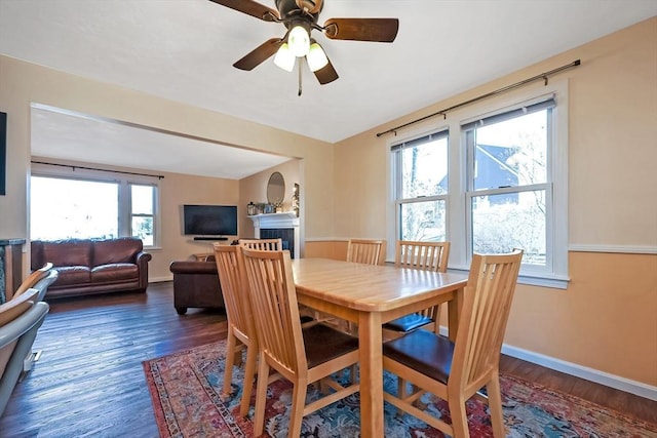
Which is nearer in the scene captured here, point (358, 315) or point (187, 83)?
point (358, 315)

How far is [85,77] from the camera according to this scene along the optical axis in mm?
2387

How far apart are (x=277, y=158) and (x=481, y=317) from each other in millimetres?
4327

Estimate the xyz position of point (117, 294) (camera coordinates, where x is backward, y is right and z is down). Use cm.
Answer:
(-450, -348, 125)

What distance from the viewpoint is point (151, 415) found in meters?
1.58

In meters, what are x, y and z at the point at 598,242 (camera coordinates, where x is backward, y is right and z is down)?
(-1.94, 1.92, 0.17)

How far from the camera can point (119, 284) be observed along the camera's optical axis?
4457 millimetres

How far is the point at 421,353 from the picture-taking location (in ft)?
4.22

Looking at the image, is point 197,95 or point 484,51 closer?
point 484,51

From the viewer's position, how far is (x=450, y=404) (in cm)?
106

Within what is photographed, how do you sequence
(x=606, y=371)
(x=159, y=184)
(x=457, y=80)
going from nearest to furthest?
(x=606, y=371) < (x=457, y=80) < (x=159, y=184)

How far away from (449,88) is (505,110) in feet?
1.80

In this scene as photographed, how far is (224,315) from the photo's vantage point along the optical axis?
3439mm

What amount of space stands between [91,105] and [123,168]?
3.58m

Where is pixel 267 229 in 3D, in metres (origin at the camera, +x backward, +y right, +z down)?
(-5.59, -1.25, 0.21)

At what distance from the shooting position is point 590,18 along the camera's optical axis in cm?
177

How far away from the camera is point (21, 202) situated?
215 cm

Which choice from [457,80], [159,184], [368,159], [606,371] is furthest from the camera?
[159,184]

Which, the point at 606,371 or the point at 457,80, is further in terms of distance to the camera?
the point at 457,80

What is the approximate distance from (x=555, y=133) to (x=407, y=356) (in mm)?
2120

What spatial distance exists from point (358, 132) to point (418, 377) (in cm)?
323

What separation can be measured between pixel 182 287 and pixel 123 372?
4.85 feet

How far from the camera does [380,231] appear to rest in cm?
350
